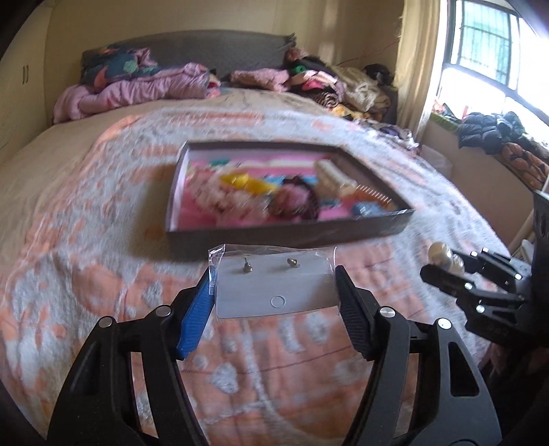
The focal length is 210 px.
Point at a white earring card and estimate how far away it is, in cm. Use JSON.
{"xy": [277, 287], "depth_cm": 10.7}
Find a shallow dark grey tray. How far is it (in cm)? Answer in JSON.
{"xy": [189, 245], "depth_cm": 17.2}
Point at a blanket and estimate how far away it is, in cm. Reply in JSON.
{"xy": [277, 380], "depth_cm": 11.8}
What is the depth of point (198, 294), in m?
0.09
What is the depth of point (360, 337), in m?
0.07
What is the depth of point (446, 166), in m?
1.22
